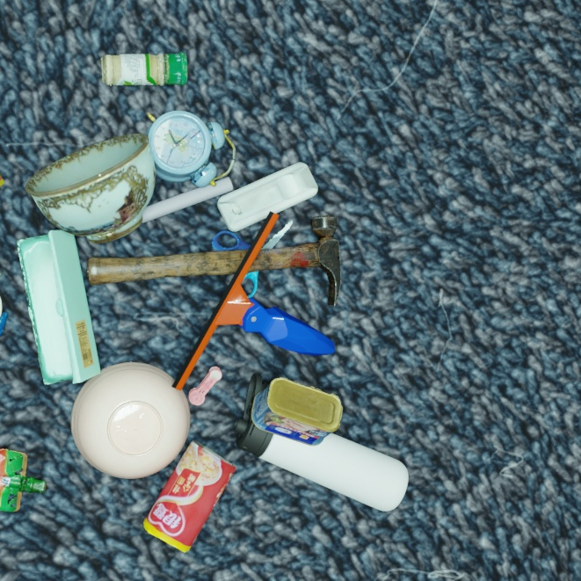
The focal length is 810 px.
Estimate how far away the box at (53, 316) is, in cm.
98.4
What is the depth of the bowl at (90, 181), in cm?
97.8
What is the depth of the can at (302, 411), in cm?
98.7
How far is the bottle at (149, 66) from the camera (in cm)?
103.8
